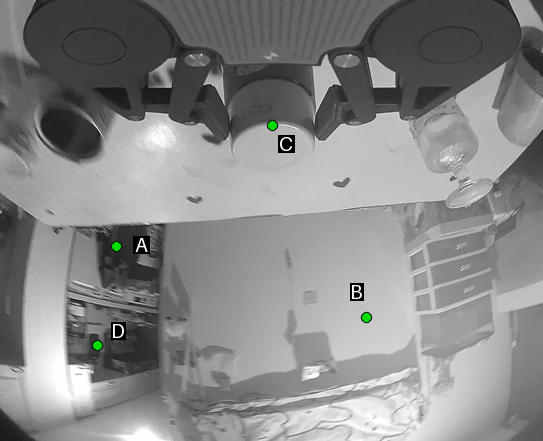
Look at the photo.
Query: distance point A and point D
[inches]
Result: 73.8 inches
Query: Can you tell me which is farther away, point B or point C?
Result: Point B
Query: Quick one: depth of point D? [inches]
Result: 73.7 inches
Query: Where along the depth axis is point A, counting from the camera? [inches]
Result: 45.4 inches
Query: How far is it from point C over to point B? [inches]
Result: 41.0 inches
